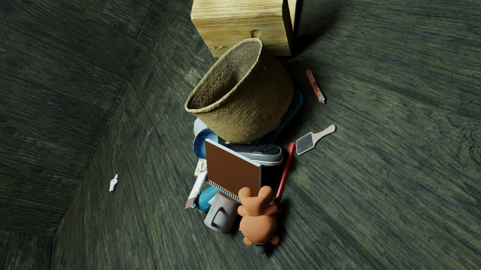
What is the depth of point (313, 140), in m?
0.920
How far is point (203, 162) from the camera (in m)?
1.287
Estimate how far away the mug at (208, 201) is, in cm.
117.7
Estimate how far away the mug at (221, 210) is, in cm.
106.6
